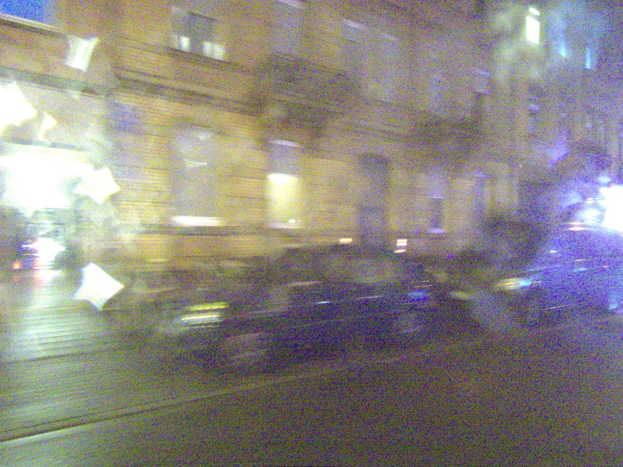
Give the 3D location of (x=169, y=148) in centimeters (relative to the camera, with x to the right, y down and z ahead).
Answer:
(-303, -175, 816)

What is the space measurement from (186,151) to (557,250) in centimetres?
780

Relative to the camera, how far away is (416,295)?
555 centimetres

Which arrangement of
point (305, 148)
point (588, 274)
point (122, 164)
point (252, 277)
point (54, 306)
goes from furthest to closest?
point (305, 148)
point (588, 274)
point (54, 306)
point (122, 164)
point (252, 277)

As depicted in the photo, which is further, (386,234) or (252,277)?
(386,234)

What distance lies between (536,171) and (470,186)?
389 cm

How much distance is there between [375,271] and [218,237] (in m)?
4.55

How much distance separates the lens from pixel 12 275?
7300 mm

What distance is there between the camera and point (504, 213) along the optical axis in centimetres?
1450

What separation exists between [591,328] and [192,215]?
807cm

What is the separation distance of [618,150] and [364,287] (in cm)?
2202

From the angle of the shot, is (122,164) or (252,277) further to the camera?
(122,164)

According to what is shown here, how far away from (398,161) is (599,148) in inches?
539

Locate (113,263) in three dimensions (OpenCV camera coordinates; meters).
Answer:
(-3.94, 0.58, 7.58)

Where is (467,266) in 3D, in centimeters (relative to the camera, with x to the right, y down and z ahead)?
(294, 61, 731)

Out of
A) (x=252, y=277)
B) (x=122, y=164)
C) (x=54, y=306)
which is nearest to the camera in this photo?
(x=252, y=277)

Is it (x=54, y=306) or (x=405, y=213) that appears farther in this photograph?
(x=405, y=213)

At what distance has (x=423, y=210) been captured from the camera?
40.2 ft

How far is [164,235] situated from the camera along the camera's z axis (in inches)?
320

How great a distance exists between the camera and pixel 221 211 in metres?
8.88

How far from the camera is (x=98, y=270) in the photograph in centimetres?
735

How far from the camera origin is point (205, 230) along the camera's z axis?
8539 mm

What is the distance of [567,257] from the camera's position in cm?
769
